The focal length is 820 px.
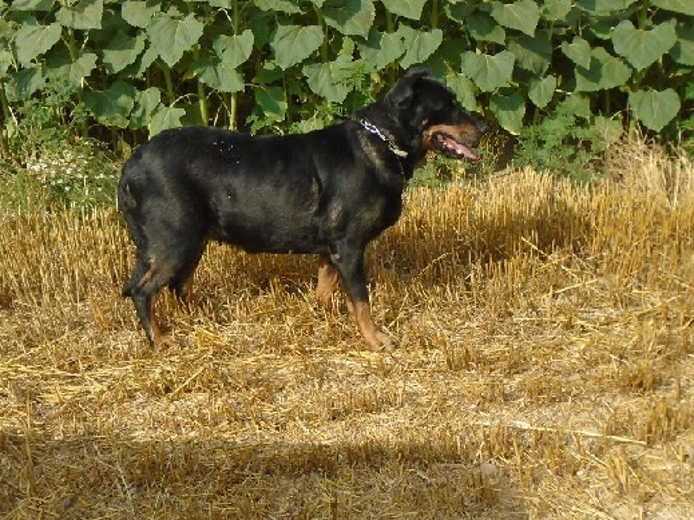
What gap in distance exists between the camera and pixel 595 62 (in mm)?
7138

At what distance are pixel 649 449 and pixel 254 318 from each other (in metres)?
2.33

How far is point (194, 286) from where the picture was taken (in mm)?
5219

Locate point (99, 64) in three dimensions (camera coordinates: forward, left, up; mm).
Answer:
(6857, 2089, 1648)

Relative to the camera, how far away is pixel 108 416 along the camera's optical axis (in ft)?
12.9

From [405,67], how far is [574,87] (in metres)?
1.71

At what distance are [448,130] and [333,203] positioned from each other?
0.72 meters

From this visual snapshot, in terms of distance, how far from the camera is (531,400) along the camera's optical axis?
4005 mm

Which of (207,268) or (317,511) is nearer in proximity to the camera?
(317,511)

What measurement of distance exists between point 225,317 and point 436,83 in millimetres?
1861

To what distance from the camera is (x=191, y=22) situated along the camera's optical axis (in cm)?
631

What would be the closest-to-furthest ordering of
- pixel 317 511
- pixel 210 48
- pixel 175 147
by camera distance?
pixel 317 511 → pixel 175 147 → pixel 210 48

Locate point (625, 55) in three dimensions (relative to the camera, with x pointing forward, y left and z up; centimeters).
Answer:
(694, -237, 174)

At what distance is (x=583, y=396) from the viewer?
4.05 m

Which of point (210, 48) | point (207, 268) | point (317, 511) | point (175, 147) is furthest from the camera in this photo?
point (210, 48)

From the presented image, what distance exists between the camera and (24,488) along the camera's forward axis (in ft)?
11.0

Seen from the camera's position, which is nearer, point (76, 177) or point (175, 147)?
point (175, 147)

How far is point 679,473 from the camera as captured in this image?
134 inches

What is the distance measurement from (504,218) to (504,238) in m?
0.16

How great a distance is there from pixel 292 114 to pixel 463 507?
466cm

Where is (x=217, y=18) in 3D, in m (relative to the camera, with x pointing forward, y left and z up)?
(6.86, 1.10, 2.05)

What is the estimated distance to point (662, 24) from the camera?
6.98 meters

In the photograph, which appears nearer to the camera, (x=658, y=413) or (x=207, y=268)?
(x=658, y=413)
